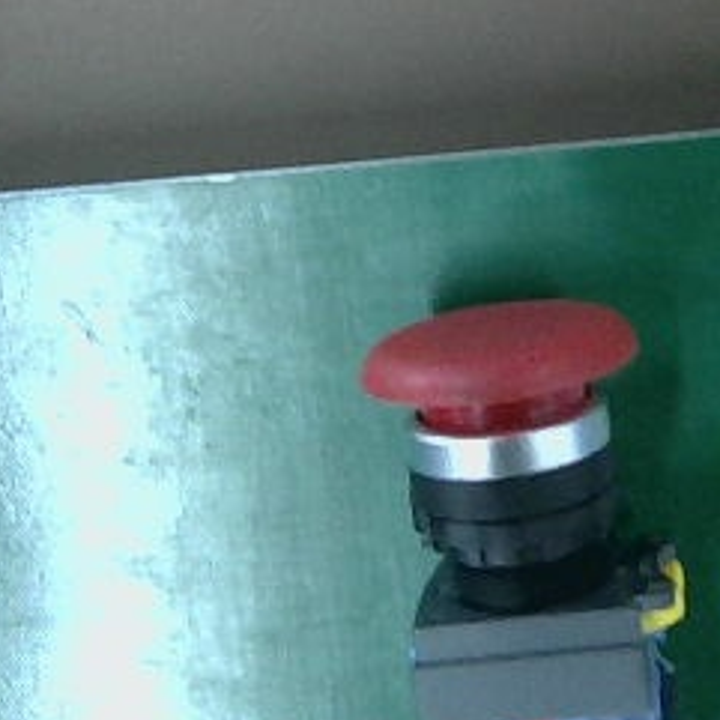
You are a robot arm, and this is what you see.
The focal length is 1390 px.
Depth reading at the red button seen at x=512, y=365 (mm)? 198 mm.
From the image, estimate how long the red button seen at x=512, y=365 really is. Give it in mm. 40 mm.
